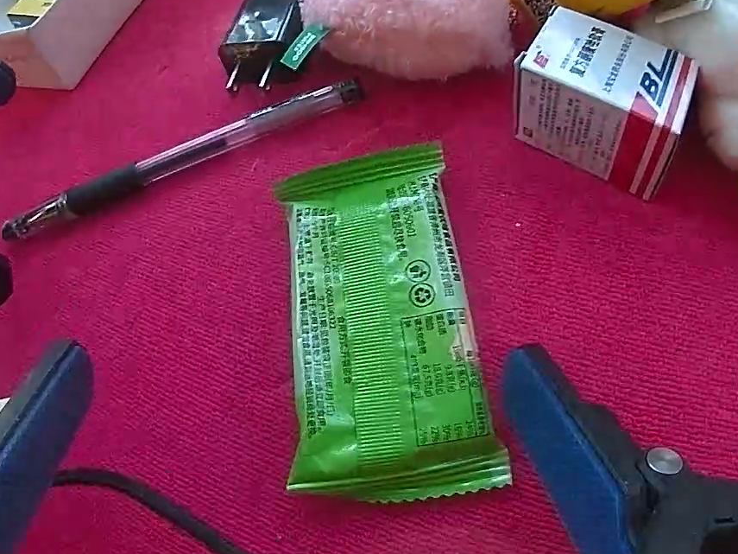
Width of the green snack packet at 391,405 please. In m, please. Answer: 0.044 m
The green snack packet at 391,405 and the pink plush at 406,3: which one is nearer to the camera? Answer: the green snack packet
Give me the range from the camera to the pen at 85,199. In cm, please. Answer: 18.3 cm
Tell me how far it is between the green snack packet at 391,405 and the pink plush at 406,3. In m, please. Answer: 0.113 m
